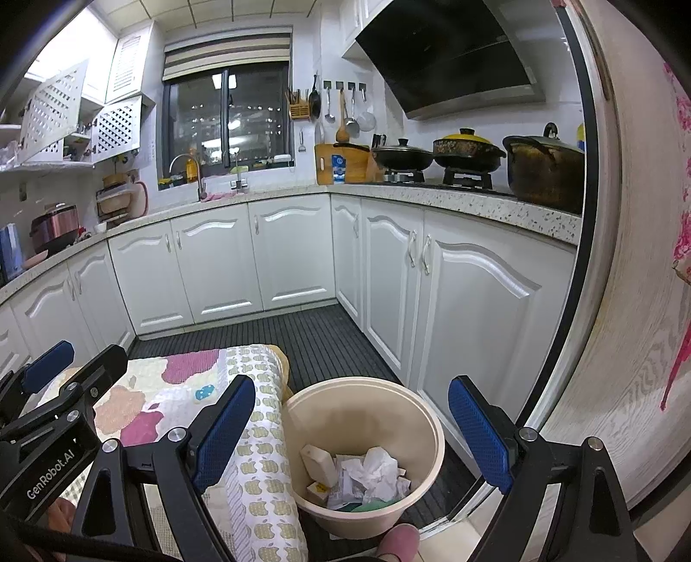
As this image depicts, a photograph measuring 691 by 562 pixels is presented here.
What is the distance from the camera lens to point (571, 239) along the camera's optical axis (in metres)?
0.270

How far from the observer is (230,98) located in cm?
144.8

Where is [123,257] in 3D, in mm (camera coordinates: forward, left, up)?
(1107, 1297, 289)

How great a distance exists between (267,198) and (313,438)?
1237mm

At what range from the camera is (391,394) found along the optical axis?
448 mm

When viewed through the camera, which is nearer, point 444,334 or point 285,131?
point 444,334

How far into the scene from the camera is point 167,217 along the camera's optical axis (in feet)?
3.717

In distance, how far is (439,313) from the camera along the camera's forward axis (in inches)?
27.20

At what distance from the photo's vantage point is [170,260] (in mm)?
1236

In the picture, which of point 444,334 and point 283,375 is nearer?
point 283,375

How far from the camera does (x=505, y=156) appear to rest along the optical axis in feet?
2.181

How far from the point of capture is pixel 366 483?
0.427 m

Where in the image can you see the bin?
(432, 458)

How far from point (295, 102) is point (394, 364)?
6.056ft

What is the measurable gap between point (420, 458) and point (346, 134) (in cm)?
178.8

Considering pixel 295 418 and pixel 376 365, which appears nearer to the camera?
pixel 295 418

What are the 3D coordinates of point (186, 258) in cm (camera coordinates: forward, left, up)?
(127.1, 90.7, 27.7)

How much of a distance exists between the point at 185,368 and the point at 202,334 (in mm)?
1203
